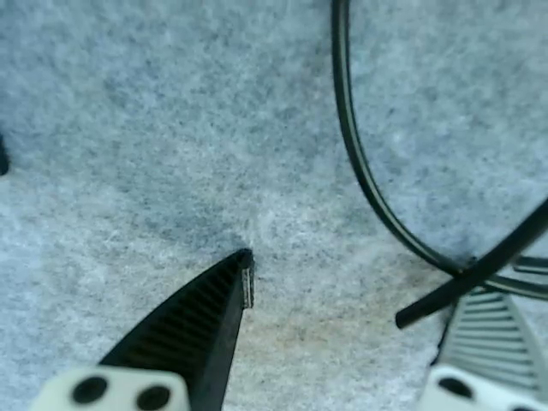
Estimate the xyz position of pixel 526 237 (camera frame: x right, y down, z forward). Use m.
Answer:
(0.048, 0.006, 0.073)

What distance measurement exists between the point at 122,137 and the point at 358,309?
9.0cm

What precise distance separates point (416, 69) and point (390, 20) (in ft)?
0.040

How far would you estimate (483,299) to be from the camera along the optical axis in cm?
9.6

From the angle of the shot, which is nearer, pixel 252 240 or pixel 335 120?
pixel 335 120

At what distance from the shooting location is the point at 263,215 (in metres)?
0.108

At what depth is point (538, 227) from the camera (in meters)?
0.071

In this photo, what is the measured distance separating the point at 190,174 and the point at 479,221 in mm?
79

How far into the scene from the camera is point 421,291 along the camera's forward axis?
0.123 metres

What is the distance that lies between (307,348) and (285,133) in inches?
3.35

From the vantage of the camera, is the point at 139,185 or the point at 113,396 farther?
the point at 139,185

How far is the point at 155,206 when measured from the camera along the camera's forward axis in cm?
10.8

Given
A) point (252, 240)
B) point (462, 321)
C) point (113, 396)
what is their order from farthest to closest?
point (252, 240) > point (462, 321) > point (113, 396)

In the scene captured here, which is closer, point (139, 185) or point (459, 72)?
point (459, 72)

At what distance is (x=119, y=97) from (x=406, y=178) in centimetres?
7.3

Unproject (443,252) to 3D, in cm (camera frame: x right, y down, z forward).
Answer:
(5.0, 1.4, 11.4)

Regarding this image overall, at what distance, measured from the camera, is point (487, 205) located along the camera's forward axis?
0.104 metres

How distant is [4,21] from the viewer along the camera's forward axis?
0.268 ft

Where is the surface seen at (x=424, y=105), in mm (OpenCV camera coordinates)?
(34, -23, 88)

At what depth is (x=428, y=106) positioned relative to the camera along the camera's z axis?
8.9 cm

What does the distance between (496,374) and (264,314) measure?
0.074 metres

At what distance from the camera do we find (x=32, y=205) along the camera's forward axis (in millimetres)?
110

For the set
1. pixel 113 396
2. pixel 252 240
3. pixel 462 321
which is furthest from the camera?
pixel 252 240
